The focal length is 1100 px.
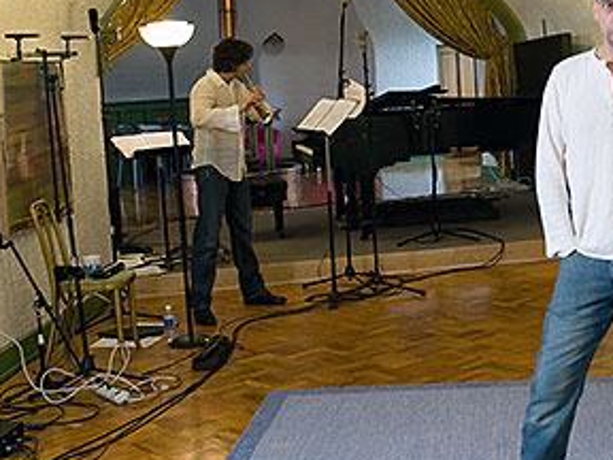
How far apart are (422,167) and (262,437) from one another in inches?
407

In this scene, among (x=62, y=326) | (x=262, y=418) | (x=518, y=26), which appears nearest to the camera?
(x=262, y=418)

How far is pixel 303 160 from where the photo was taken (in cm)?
874

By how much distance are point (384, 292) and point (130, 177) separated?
6.93 meters

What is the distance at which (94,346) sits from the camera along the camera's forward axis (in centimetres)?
628

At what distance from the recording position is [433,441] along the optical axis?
4170 mm

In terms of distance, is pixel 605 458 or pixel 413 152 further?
pixel 413 152

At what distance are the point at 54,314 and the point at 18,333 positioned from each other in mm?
346

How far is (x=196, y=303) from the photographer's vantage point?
21.1ft

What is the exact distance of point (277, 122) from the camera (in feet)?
47.5

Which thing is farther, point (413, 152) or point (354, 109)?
point (413, 152)

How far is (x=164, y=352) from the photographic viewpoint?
5949 mm

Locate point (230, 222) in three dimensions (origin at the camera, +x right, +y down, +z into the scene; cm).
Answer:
(-43, -5, 656)

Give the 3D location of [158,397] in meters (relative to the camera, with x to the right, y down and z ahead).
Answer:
(-0.65, 0.74, 5.17)

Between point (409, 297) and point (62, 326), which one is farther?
point (409, 297)

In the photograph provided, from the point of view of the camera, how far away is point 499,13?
1215cm

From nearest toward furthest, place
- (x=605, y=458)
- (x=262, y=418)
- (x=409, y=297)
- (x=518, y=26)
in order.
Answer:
1. (x=605, y=458)
2. (x=262, y=418)
3. (x=409, y=297)
4. (x=518, y=26)

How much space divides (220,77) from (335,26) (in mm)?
8374

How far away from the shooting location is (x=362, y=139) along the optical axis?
7.83 meters

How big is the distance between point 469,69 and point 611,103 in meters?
11.8

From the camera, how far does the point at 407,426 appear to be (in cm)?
438

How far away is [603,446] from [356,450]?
0.91m

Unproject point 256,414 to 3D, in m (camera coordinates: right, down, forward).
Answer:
(-0.20, 0.76, 4.75)
